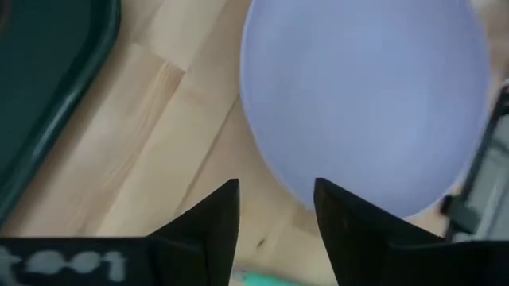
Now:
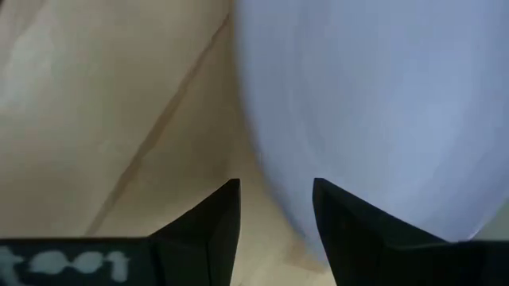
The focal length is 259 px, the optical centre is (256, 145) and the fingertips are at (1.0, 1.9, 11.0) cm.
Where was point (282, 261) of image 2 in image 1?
[291, 224]
